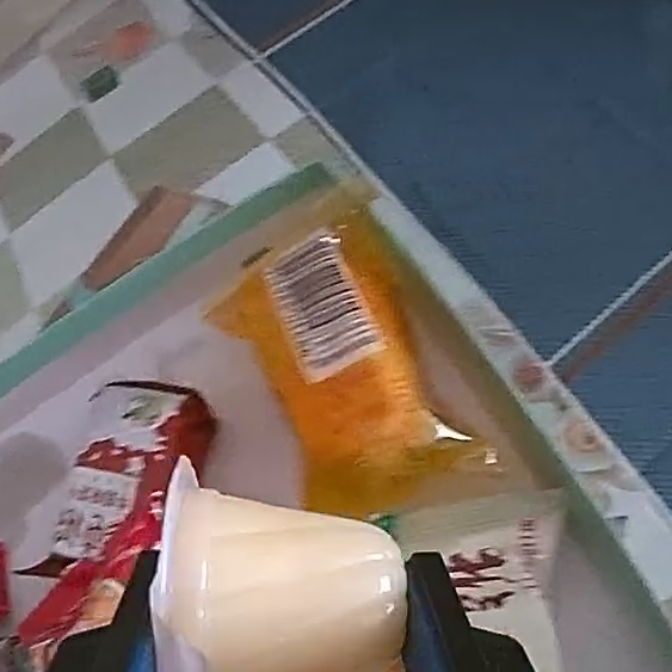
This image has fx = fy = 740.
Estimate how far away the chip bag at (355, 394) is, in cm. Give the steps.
True size ≈ 8.8 cm
Endpoints: (281, 248), (407, 496)
Apparent size = sqrt((407 - 281)^2 + (496 - 248)^2) = 278 px
Depth = focal length * true size / apparent size = 740 * 8.8 / 278 = 23.4 cm
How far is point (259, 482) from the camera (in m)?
0.254
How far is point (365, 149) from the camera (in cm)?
30.4
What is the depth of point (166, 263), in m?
0.280
